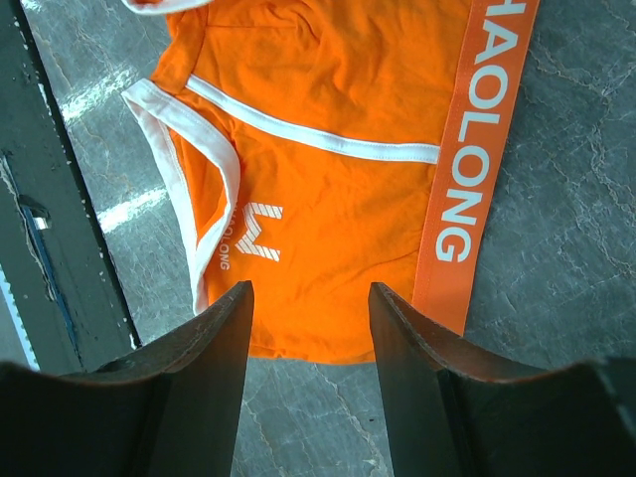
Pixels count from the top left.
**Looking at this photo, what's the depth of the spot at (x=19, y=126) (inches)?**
Estimated at 12.2 inches.

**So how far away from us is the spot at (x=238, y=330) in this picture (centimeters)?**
Close to 12.0 centimeters.

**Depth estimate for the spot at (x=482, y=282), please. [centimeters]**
Depth: 20.8 centimeters.

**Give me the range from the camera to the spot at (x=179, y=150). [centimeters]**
It's about 25.3 centimeters away.

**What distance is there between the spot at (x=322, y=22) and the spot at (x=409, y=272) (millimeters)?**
About 146 millimeters.

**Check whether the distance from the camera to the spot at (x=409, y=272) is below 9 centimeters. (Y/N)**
N.

